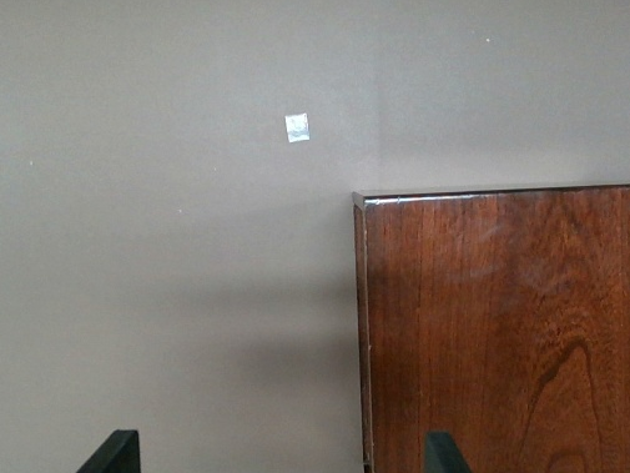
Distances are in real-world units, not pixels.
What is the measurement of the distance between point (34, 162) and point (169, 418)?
34.4 cm

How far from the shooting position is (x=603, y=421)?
14.32 inches

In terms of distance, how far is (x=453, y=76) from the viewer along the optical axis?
54.2 cm

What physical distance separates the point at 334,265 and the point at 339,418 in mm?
191

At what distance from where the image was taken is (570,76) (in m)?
0.539

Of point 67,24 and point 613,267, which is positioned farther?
point 67,24

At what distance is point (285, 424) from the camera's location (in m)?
0.585

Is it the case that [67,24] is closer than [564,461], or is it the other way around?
[564,461]

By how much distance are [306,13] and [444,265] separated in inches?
13.30

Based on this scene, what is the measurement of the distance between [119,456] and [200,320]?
1.479 ft

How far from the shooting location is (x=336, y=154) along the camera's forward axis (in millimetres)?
553

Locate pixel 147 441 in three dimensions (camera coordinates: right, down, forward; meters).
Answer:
(-0.210, 0.257, 0.591)

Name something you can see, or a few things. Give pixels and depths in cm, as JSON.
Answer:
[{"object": "box", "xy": [533, 367], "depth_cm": 36.0}]

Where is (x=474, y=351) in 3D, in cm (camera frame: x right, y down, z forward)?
(12.0, 8.6, 35.9)

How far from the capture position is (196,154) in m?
0.555

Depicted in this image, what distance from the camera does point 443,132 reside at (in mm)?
549

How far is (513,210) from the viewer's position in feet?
1.140
